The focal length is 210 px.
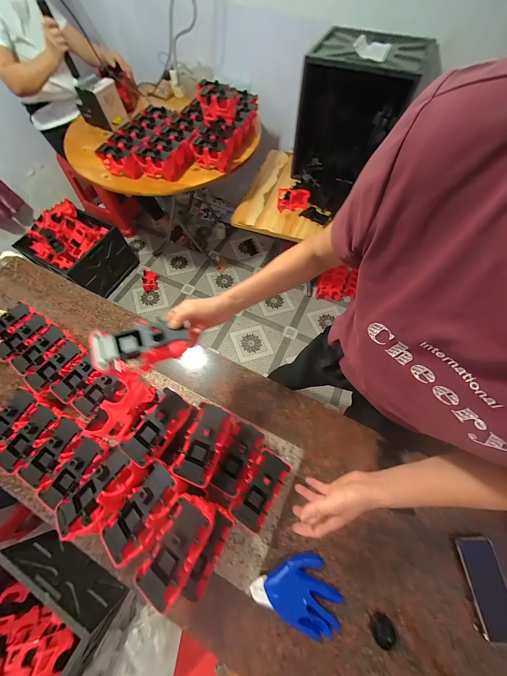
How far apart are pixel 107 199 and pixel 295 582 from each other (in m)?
2.214

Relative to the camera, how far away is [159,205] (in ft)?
4.706

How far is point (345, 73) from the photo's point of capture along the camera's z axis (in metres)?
0.875

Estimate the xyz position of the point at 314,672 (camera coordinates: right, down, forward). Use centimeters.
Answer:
(12.3, 67.7, 43.3)

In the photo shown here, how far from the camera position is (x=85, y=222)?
1399mm

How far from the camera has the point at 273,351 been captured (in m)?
1.370

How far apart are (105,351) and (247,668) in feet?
2.279

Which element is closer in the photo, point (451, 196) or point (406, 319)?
point (451, 196)

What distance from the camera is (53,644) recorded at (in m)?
0.683

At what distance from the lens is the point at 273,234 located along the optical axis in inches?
41.26

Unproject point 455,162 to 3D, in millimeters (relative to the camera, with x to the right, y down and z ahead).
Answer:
(129, -112, 137)

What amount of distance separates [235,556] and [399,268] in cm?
69.0

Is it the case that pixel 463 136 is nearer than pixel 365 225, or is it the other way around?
pixel 463 136

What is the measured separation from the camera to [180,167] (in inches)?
36.70

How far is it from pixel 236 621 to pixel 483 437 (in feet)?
2.102

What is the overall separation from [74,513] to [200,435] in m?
0.263

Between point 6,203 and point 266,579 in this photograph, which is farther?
point 6,203

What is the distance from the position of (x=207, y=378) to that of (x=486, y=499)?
23.96 inches

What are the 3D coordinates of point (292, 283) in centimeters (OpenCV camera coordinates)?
(7.9, -11.2, 43.8)

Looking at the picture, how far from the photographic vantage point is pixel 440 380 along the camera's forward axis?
22.6 centimetres

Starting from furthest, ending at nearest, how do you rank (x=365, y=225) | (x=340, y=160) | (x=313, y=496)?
(x=340, y=160), (x=313, y=496), (x=365, y=225)

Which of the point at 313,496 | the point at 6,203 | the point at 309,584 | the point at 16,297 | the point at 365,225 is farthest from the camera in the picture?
the point at 6,203

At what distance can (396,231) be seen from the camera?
0.594 ft
